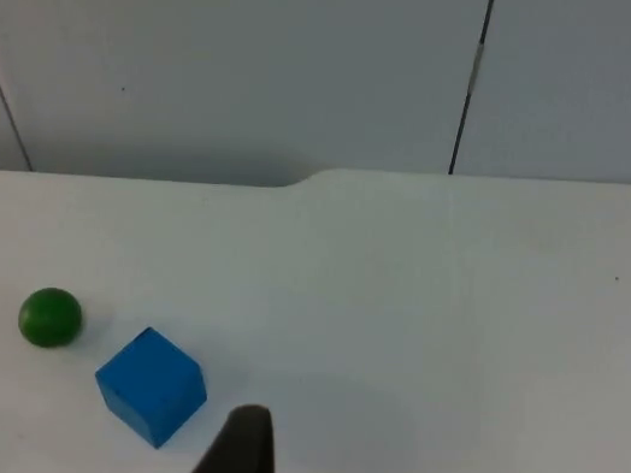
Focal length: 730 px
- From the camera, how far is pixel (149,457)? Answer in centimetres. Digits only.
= 49.7
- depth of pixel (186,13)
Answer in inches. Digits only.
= 22.6
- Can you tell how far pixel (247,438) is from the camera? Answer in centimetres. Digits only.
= 10.1
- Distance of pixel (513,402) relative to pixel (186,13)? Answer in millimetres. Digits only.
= 382
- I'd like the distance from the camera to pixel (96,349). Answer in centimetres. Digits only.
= 55.7
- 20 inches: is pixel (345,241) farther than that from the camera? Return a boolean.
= true
